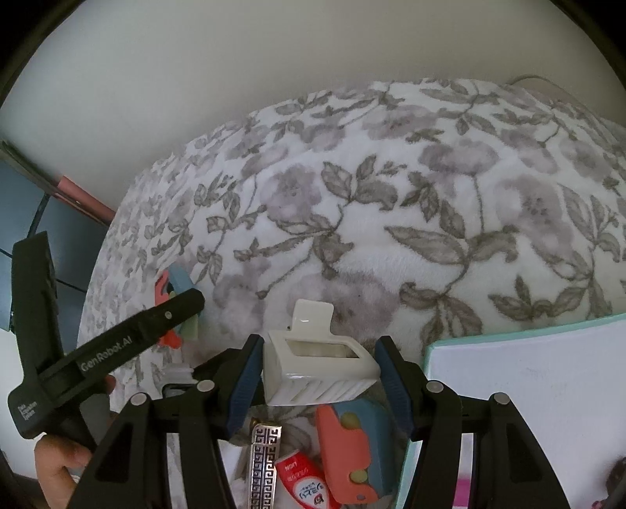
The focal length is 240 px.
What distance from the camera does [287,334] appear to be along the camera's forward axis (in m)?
0.115

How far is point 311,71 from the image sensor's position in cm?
26.3

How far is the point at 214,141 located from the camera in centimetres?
35.8

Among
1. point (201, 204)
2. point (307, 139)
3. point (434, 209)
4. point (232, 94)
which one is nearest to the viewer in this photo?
point (434, 209)

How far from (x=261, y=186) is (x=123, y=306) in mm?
320

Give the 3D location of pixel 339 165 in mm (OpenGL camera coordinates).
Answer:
(21, 103, -206)

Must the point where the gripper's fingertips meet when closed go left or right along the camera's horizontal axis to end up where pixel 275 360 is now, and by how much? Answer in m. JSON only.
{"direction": "left", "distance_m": 0.019}

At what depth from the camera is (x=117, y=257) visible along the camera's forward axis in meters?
0.408

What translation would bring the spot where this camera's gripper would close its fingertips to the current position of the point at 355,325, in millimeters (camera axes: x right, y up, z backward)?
(24, 5, -24)

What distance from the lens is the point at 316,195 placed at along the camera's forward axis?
7.99 inches

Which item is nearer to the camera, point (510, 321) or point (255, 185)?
point (510, 321)

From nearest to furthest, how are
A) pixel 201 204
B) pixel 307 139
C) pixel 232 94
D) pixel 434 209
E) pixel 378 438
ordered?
pixel 378 438
pixel 434 209
pixel 307 139
pixel 201 204
pixel 232 94

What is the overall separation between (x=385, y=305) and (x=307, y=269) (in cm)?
6.4

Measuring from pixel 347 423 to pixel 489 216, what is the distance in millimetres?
162

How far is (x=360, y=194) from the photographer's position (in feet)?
0.604

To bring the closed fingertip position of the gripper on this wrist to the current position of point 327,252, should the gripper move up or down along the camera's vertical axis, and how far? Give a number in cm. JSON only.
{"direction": "up", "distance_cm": 5.4}

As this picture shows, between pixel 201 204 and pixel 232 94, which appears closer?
pixel 201 204

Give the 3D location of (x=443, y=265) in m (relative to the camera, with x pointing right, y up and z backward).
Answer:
(0.081, 0.007, -0.139)

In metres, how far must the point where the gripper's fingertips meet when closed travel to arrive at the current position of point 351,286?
0.049

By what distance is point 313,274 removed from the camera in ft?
0.581

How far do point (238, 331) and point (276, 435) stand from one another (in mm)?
90

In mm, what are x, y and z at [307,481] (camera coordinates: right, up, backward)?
(-6, -129, -110)

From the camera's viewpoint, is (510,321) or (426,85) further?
(426,85)

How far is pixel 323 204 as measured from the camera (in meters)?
0.196

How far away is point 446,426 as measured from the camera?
2.06 inches

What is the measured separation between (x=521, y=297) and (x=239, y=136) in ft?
1.306

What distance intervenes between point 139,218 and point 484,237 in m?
0.578
